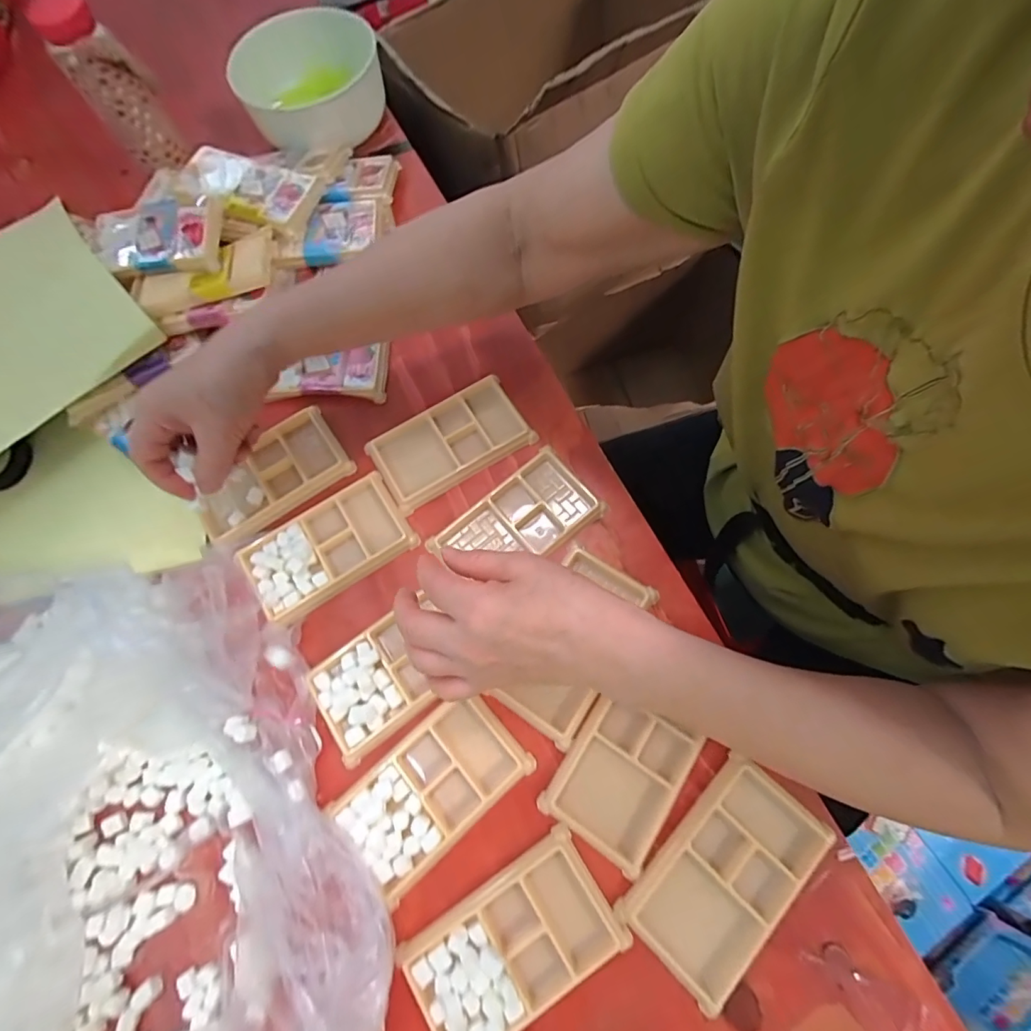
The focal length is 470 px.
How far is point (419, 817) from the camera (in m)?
0.334
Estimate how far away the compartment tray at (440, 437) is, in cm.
42.6
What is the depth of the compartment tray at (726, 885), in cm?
31.5
